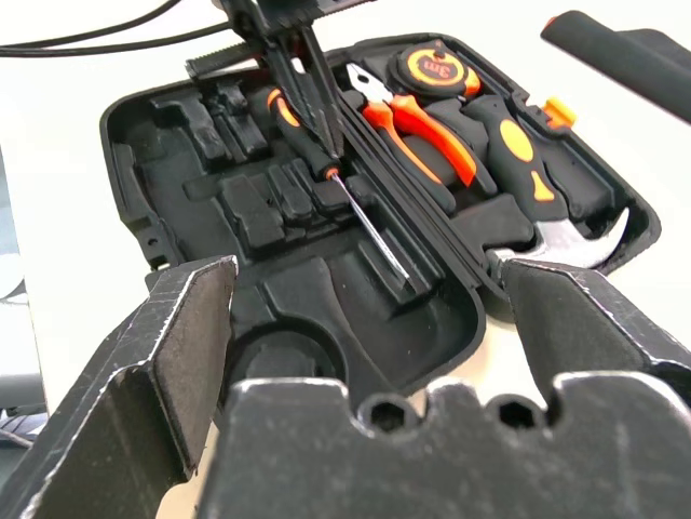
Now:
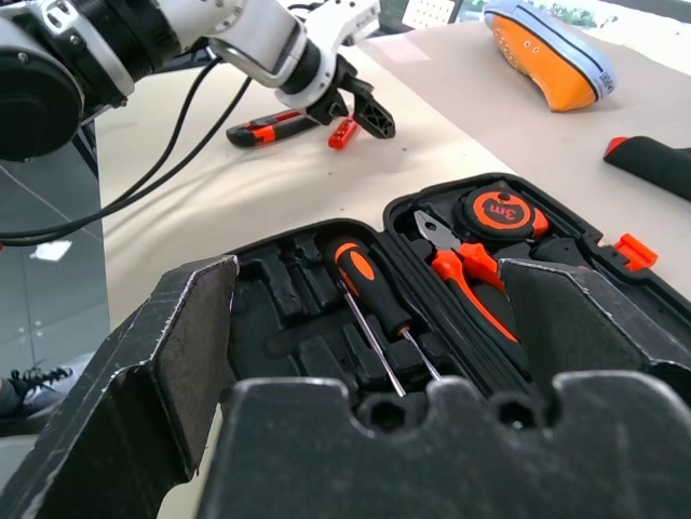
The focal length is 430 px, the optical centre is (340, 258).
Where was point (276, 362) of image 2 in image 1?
[198, 205]
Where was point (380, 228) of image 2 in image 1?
hidden
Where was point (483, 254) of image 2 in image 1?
[414, 107]
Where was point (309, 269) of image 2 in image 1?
[233, 116]
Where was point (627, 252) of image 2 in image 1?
[551, 113]
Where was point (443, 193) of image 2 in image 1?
[377, 47]
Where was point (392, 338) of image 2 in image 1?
[319, 179]
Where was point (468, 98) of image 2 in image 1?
out of view
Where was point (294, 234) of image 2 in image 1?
[216, 78]
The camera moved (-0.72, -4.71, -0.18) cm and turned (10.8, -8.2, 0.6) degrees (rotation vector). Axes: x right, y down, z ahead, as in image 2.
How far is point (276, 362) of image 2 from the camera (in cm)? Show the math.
Match in image 1: (198, 205)
Lens distortion: small
Without the rotation = (198, 205) rotated by (-10.8, 8.2, -0.6) degrees = (264, 288)
Disparity in y = 288 - 362 = -74 px
Pixels from centre = 288 - 258 = 30 px
Depth = (focal length * move down - pixels from centre * move ahead) / disparity = (430 * (-4.71) - 30 * (-0.18)) / (-74) = (-2025.3 - (-5.4)) / (-74) = -2019.9 / (-74) = 27.3 cm
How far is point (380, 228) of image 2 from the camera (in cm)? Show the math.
Match in image 1: hidden, so can't triangulate
Depth by eye ~ 36.7 cm
